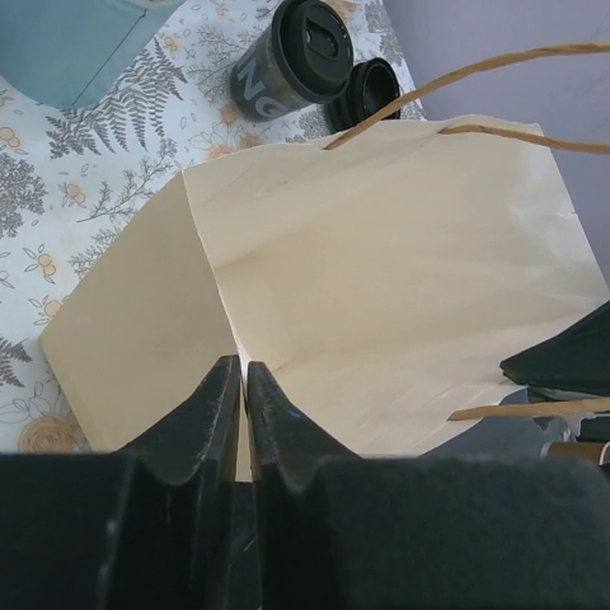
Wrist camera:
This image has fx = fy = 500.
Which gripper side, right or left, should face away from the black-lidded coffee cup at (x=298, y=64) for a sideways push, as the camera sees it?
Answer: left
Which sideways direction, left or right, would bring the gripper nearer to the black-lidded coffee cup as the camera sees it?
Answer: right
